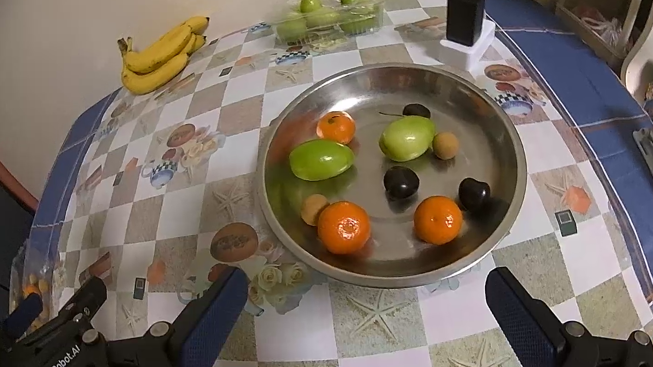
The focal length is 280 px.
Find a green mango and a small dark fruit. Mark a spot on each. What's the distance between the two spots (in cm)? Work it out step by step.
Green mango: at (318, 159), depth ≈ 24.1 cm
Small dark fruit: at (400, 180), depth ≈ 22.6 cm
Gap across the image ≈ 7.1 cm
Depth gap = 24.1 - 22.6 = 1.5 cm
Distance = √(gap across the image² + depth gap²) = √(7.1² + 1.5²) = 7.3 cm
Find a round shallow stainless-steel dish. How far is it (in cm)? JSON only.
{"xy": [395, 259], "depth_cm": 21.7}
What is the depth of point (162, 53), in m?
0.384
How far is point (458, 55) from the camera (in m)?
0.313
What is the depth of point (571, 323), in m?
0.060
